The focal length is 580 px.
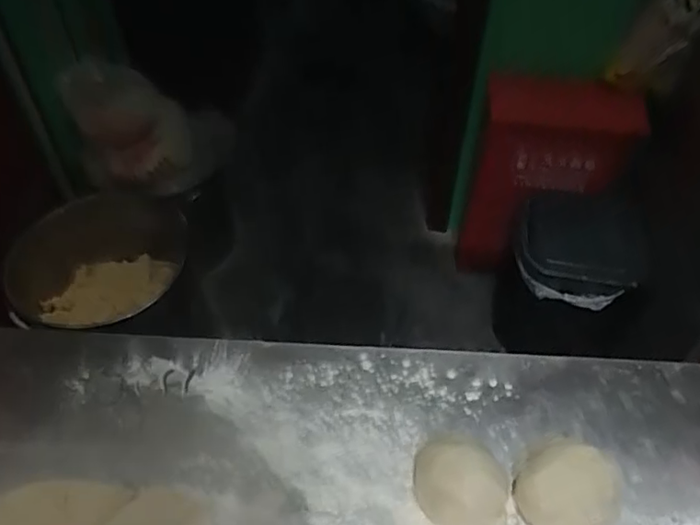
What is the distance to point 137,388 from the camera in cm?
61.2

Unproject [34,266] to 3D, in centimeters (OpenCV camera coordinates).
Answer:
(-80.2, 1.0, 145.1)

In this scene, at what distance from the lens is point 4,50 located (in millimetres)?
1259

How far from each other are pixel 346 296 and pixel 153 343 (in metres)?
1.203

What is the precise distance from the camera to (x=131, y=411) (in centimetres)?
59.8

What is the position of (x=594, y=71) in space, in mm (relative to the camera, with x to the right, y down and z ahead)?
(589, -461, 1403)

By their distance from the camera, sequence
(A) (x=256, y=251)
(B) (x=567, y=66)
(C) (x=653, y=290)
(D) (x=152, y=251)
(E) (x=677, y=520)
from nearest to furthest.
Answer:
(E) (x=677, y=520), (C) (x=653, y=290), (B) (x=567, y=66), (D) (x=152, y=251), (A) (x=256, y=251)

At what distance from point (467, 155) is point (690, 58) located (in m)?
0.594

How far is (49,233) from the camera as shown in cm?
144.7

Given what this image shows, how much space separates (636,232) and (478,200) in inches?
19.42

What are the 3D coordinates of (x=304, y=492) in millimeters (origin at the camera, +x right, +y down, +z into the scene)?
(-43, 216, 536)

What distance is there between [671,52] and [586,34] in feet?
0.617

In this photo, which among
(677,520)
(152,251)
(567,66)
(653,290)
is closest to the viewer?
(677,520)

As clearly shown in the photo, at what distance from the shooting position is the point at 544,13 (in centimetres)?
132.2

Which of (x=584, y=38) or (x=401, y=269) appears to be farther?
(x=401, y=269)

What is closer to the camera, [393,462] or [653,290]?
[393,462]

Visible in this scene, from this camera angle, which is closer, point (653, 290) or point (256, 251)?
point (653, 290)

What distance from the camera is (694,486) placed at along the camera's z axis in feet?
1.800

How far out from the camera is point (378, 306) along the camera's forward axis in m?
1.829

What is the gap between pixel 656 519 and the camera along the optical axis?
527 mm

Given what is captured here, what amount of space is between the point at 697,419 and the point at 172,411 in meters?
0.543

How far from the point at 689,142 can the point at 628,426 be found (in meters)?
0.795

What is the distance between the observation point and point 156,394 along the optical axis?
60.8 centimetres
